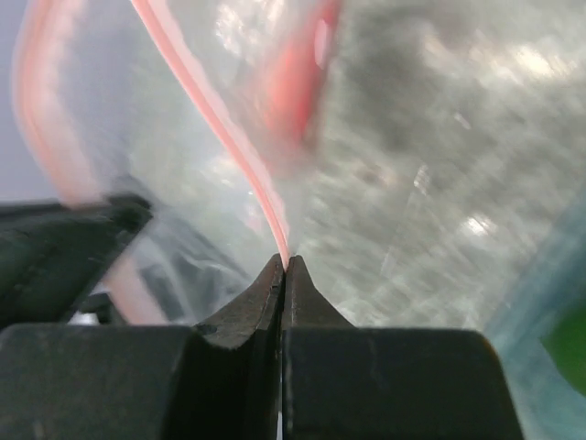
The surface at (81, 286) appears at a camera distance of 6 in.
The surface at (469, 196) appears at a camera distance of 10 in.
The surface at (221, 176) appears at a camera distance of 18 in.
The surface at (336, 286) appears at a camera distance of 14 in.
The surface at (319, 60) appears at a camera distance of 13 in.
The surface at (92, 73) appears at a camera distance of 22 in.
